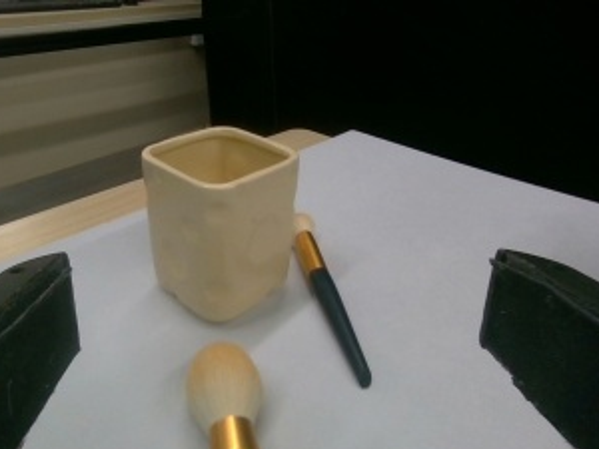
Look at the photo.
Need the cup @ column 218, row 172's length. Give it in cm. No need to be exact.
14
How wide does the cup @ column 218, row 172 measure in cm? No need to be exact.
9
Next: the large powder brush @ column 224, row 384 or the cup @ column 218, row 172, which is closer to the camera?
large powder brush
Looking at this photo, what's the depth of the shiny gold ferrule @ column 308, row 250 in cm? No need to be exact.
35
